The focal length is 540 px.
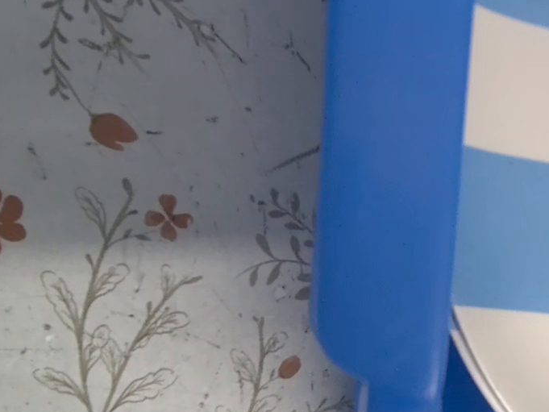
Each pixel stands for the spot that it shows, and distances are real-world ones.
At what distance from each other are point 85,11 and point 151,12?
1.7cm

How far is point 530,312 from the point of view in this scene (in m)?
0.122

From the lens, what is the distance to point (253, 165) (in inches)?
6.80

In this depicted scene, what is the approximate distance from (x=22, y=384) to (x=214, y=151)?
0.085m

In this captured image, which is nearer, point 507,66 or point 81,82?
point 507,66

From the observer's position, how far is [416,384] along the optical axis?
0.243 feet

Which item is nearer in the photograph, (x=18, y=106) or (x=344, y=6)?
(x=344, y=6)

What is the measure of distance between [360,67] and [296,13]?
0.103 m

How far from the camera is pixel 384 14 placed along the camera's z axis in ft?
0.245

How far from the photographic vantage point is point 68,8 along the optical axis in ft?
0.568

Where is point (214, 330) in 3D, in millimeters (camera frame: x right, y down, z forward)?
(-17, 37, 173)

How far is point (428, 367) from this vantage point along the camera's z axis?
2.91 inches

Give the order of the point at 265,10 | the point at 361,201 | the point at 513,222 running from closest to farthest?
1. the point at 361,201
2. the point at 513,222
3. the point at 265,10

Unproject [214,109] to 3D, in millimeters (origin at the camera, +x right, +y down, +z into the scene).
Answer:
(-15, -25, 173)

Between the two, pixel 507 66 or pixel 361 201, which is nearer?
pixel 361 201

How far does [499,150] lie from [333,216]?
0.066 metres

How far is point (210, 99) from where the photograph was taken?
173 millimetres

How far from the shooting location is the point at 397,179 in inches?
2.93

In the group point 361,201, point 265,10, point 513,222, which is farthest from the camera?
point 265,10

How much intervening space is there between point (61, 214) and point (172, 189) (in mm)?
31

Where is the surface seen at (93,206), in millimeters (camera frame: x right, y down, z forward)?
(-49, 2, 174)

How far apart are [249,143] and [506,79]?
0.078m

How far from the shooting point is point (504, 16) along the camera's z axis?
122 mm
